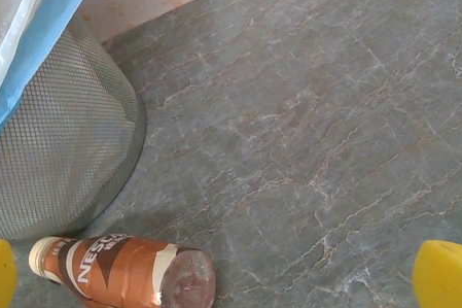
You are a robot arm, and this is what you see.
Assess: does a 4 centimeters forward motion of the gripper take the fingertips past the brown bottle?
no
Would the brown bottle require a move to the left to line up with the stationary gripper?
no
